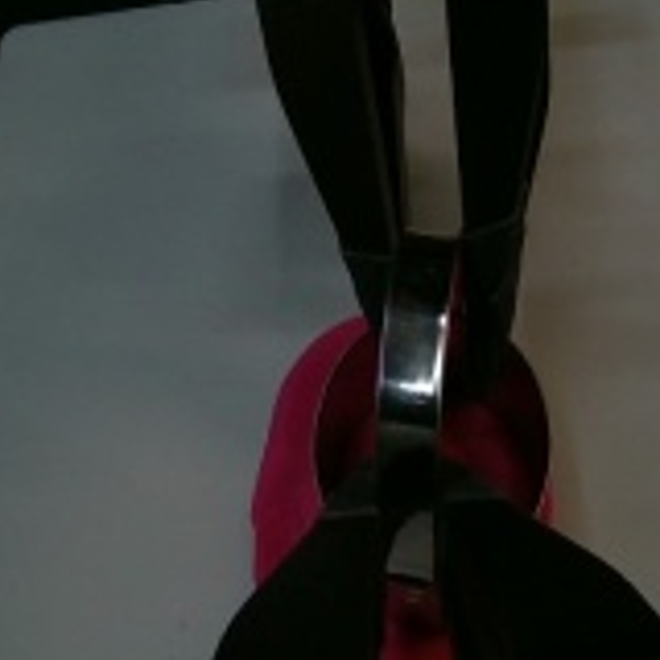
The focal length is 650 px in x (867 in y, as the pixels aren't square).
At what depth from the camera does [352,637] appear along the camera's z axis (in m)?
0.08

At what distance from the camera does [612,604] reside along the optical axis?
0.08 metres

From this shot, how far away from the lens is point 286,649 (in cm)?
8.1

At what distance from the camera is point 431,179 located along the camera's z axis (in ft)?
0.62

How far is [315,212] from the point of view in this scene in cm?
19.0

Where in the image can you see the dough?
(311, 464)

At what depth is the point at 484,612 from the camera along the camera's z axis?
91 millimetres

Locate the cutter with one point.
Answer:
(422,340)

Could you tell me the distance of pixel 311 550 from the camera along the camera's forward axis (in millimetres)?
108
